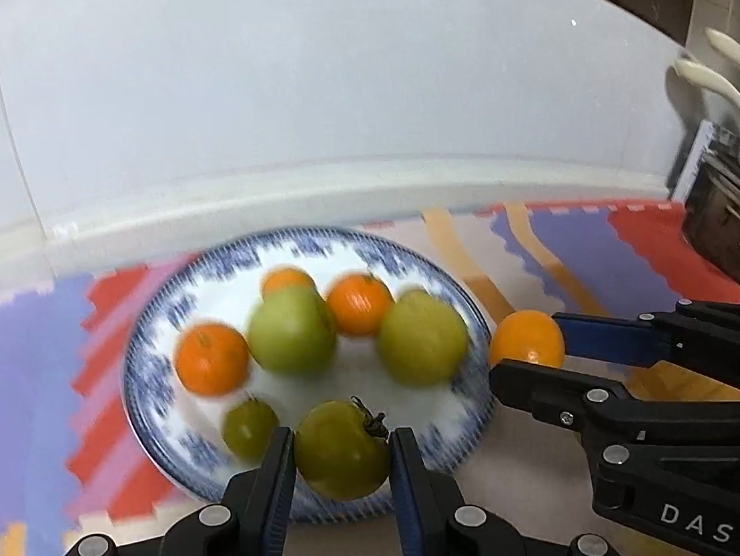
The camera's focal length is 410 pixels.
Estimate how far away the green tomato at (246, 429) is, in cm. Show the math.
Physical span ≈ 2.9 cm
Edge pixels: (235, 454), (261, 400)
Apparent span = √((261 − 235)² + (454 − 400)²) = 60 px
Depth = focal length × physical span ÷ apparent span = 410 × 2.9 ÷ 60 = 19.8 cm
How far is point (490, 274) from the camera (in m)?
0.306
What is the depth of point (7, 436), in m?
0.186
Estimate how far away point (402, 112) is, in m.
0.280
